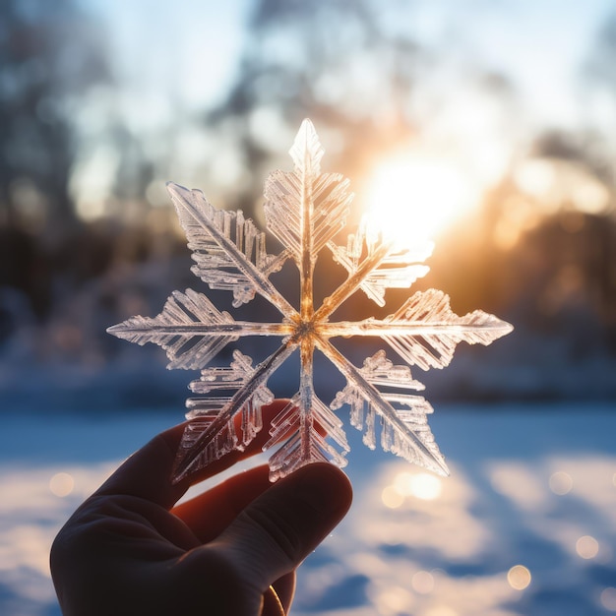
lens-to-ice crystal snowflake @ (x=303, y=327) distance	28.4 cm
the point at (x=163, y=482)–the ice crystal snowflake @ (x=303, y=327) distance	6.6 cm
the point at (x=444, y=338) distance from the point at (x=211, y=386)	7.2 cm
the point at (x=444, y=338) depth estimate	28.3 cm
